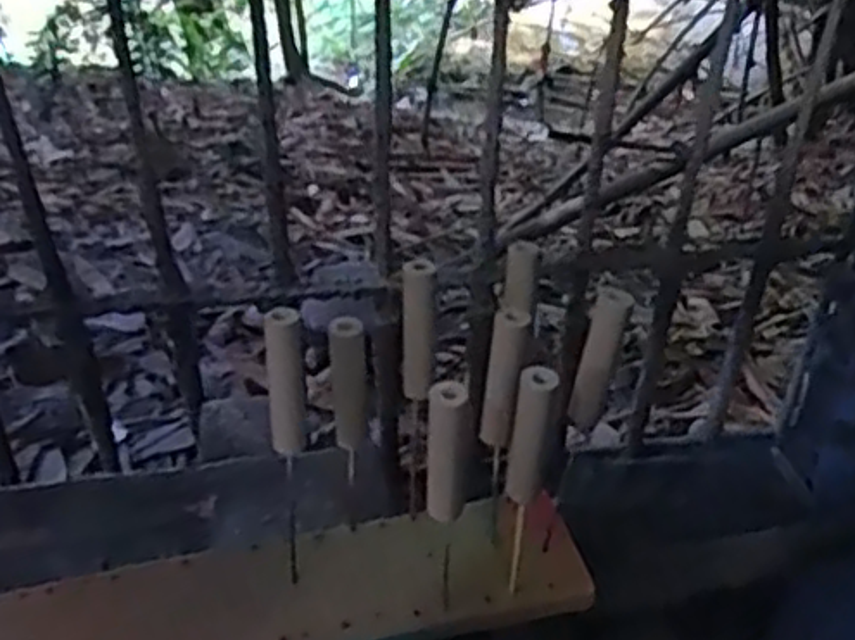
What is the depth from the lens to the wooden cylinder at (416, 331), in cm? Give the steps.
Edge pixels: (419, 260), (418, 401)
True size parallel to the image plane ≈ 7.9 cm
Apparent size = √((419 - 418)² + (401 - 260)²) = 141 px
Focal length ≈ 1030 px
Distance = focal length · true size / apparent size = 1030 · 7.9 / 141 = 57.7 cm
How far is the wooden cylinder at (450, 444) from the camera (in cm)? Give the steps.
Edge pixels: (449, 381), (444, 523)
True size parallel to the image plane ≈ 7.2 cm
Apparent size = √((449 - 444)² + (523 - 381)²) = 142 px
Distance = focal length · true size / apparent size = 1030 · 7.2 / 142 = 52.2 cm
